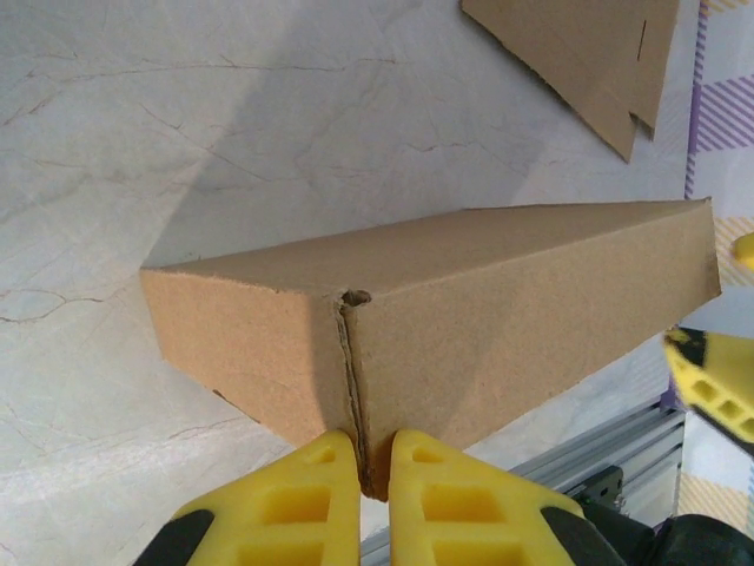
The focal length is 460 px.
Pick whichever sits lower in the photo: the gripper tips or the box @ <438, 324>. The gripper tips.
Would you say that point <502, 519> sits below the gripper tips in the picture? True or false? True.
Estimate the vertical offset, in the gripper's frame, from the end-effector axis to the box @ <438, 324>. 2.2 centimetres up.
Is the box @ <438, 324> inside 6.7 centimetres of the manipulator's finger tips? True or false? True.
